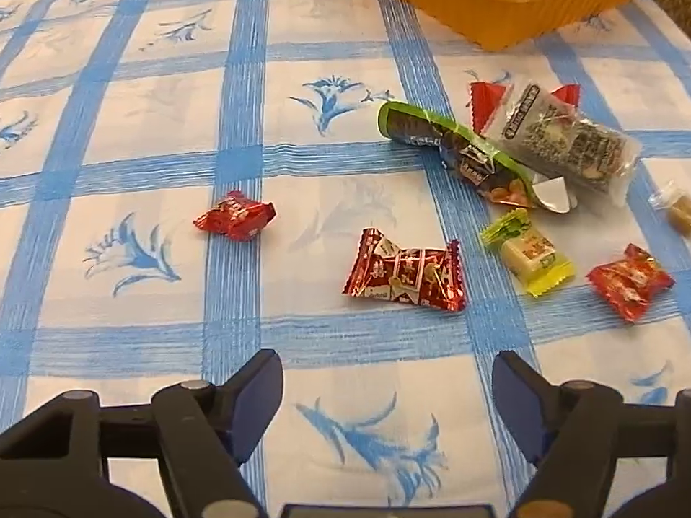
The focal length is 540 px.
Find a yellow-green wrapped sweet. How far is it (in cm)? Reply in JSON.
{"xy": [526, 252], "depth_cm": 26.1}
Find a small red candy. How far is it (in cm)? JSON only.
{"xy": [233, 216], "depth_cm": 25.7}
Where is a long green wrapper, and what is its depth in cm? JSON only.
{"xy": [453, 151], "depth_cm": 29.0}
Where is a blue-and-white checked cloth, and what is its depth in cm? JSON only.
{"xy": [128, 83], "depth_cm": 35.3}
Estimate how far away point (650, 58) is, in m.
0.412
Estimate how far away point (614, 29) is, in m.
0.437
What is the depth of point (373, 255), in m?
0.250
